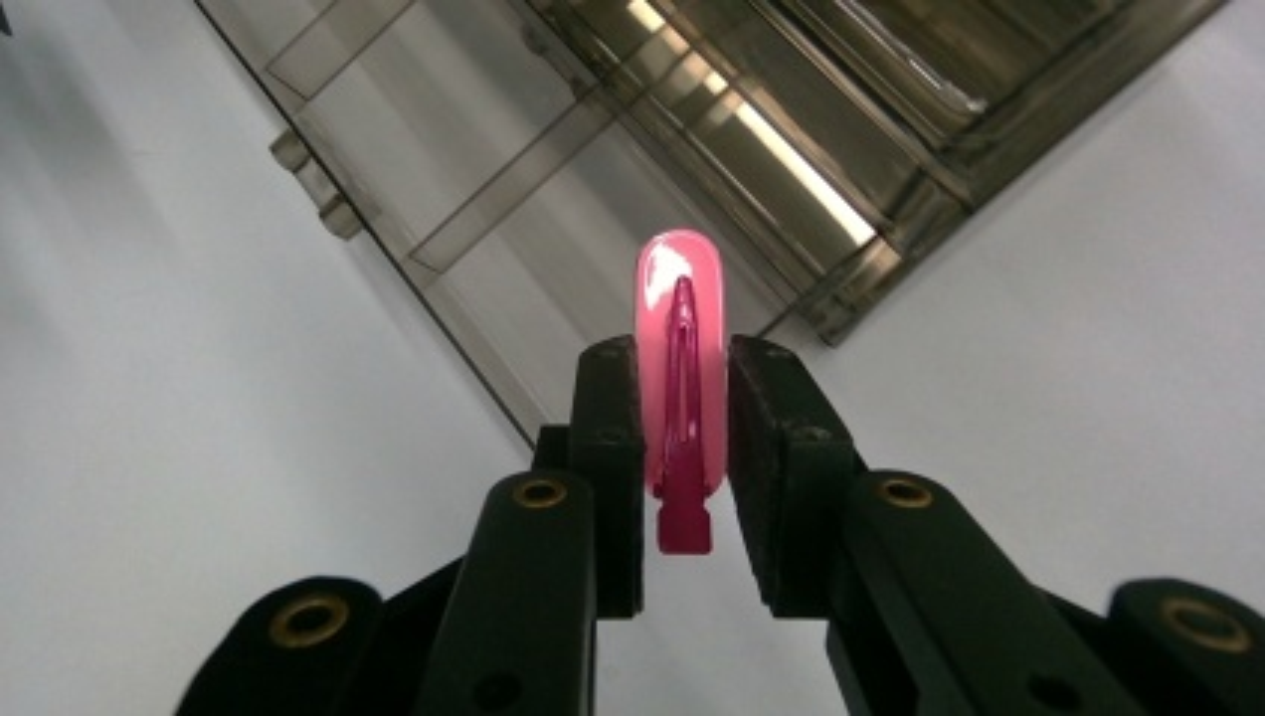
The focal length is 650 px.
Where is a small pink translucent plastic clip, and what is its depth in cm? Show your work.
Pixel: (678, 264)
Edge pixels: (680, 231), (680, 553)
Span in the image = 553 - 231 = 322 px
Actual span ≈ 4.7 cm
Depth = focal length * actual span / span in the image = 650 * 4.7 / 322 = 9.5 cm
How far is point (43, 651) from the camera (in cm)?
20.4
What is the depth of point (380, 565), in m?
0.195
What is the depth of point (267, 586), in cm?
19.9
